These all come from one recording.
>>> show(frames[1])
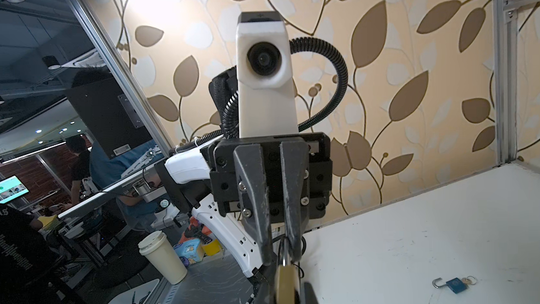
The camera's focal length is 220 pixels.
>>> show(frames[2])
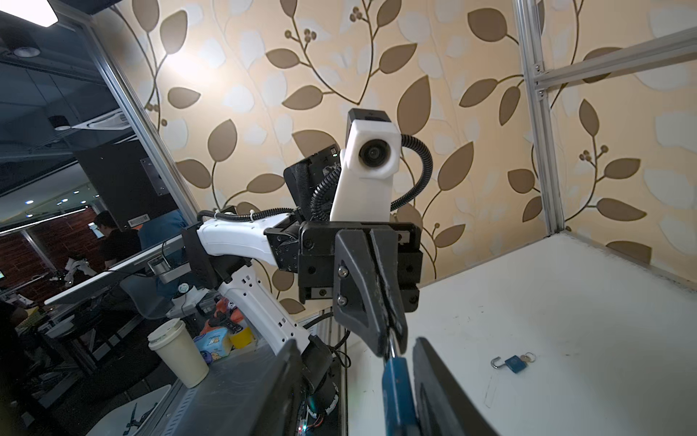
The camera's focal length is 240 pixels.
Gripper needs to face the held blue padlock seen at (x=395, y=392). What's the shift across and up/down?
right 1.5 centimeters, then down 0.9 centimeters

